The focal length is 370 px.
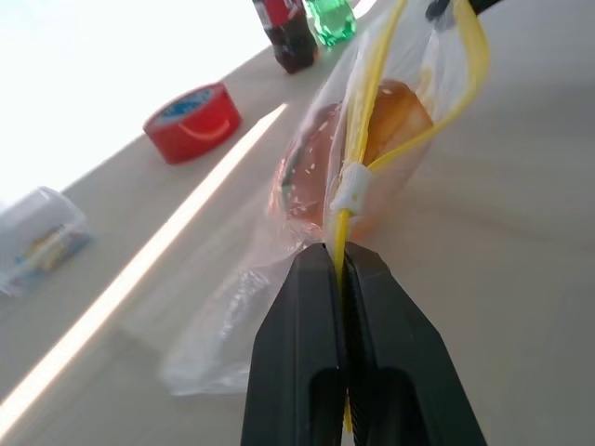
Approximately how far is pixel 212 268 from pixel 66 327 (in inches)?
4.92

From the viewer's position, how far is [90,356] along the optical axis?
234mm

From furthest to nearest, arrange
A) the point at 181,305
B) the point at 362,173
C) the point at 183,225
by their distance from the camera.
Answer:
the point at 183,225 → the point at 181,305 → the point at 362,173

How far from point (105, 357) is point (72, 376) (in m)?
0.023

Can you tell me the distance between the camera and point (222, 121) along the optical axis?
43.7 cm

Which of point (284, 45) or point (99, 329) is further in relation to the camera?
point (284, 45)

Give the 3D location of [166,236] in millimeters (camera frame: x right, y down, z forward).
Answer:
(-111, 9, 317)

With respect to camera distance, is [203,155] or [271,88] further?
[271,88]

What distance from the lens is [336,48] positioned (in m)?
0.541

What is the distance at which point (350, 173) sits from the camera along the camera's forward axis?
9.2cm

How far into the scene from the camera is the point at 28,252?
1.321ft

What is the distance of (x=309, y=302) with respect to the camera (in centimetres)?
7.0

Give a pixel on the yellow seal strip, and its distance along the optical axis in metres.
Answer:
(364, 121), 0.104 metres

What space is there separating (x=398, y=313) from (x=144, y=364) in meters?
0.182

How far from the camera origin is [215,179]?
1.202 ft

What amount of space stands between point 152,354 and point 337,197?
17.0 centimetres

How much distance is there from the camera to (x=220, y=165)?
38.8cm

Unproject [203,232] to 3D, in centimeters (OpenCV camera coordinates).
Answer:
(-7.5, 0.5, 29.5)
